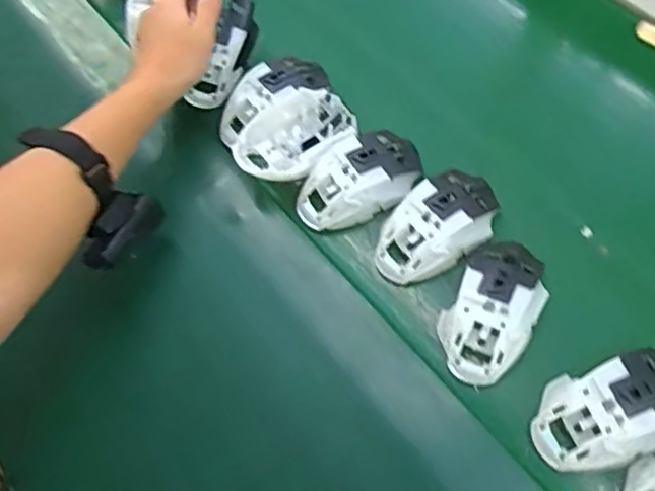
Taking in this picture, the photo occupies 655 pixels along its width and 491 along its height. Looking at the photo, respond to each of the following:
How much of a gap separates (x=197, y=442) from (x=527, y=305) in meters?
0.27

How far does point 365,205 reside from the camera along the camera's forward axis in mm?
524

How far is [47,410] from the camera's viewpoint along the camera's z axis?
1.635 ft

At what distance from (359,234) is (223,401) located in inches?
7.00

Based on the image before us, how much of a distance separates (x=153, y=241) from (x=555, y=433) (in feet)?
1.21

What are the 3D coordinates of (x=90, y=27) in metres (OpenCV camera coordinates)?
(-0.253, -0.234, 0.681)

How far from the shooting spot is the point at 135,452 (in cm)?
47.6

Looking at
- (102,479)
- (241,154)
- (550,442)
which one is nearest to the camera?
(550,442)

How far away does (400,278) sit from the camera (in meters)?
0.50

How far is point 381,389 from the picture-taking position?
0.46 meters

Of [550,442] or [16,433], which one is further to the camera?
[16,433]

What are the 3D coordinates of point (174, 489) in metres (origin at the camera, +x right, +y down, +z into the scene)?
(-0.113, 0.181, 0.461)

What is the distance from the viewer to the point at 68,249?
449 mm

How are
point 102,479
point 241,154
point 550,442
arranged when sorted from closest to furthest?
point 550,442, point 102,479, point 241,154

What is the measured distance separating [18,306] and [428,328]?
29.2 centimetres

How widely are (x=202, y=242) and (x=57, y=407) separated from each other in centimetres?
17.4

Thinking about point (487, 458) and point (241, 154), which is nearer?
point (487, 458)

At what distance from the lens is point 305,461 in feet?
1.49

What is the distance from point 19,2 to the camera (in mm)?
721

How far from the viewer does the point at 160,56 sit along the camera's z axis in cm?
53.7

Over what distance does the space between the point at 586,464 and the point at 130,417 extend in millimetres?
339

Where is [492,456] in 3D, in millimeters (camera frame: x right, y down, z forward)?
(118, 151, 434)

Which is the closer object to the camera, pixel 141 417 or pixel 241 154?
pixel 141 417
